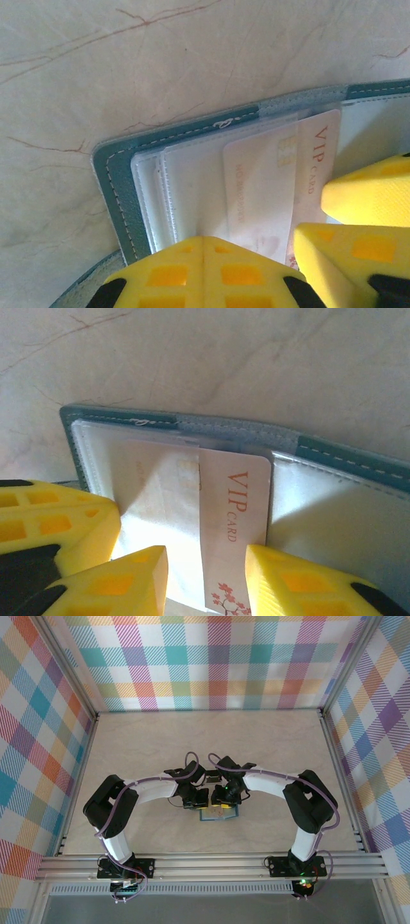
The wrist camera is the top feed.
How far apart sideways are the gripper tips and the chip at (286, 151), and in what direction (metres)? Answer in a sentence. Measured left/right from the fingertips, the chip at (286, 151) sits 0.031 metres right.
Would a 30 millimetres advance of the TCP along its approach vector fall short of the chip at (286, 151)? nope
